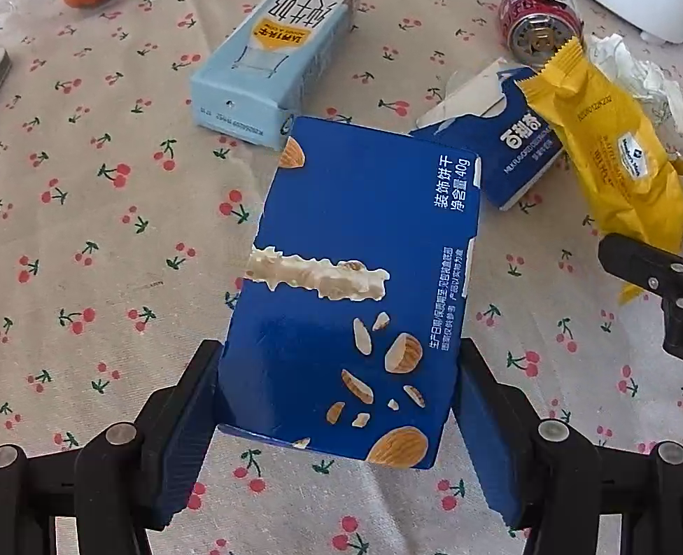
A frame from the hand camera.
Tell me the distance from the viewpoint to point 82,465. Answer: Approx. 2.6 inches.
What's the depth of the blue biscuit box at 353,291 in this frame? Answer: Approx. 4.5 inches.
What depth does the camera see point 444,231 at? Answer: Approx. 4.7 inches.
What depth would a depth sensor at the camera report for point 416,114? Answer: Approx. 8.6 inches.
